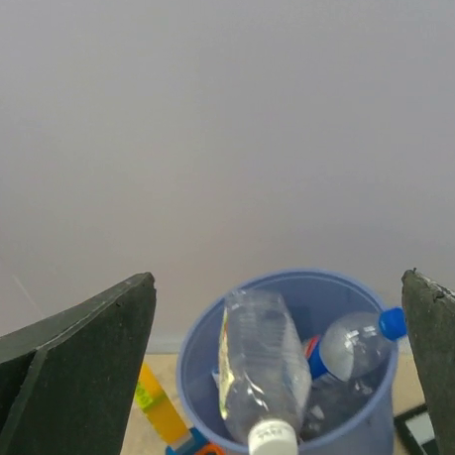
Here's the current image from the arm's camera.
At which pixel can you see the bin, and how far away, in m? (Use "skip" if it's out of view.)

(327, 297), 0.57 m

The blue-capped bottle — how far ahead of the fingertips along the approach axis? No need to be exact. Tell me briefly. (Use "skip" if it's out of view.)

Estimated 0.15 m.

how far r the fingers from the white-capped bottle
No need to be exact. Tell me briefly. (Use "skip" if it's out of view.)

About 0.29 m.

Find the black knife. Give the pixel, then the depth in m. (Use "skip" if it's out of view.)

skip

